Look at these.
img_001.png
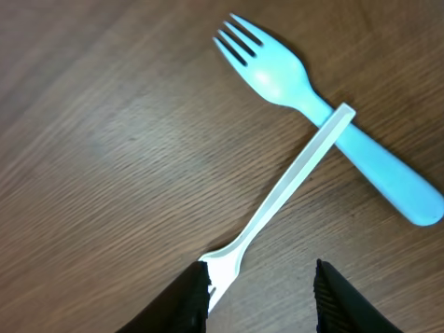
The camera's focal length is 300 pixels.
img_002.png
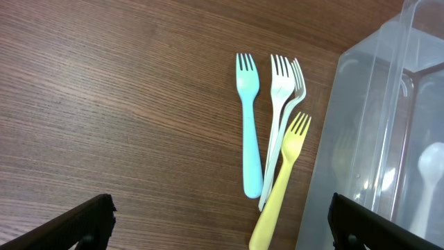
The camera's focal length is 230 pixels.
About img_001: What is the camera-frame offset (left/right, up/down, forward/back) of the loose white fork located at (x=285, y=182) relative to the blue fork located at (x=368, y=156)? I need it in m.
left by 0.044, down by 0.015, forward by 0.010
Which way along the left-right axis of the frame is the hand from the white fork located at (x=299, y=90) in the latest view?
left
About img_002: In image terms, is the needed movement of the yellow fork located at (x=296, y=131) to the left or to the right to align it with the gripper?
left
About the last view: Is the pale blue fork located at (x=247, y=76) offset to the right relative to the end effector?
yes
